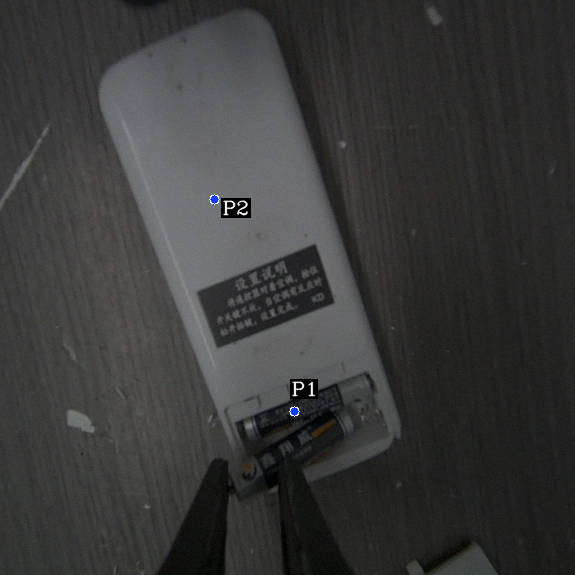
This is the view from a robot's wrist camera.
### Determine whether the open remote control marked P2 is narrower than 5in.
Yes.

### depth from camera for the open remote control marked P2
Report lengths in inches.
3.6in.

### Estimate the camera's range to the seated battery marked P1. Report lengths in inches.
3.9in.

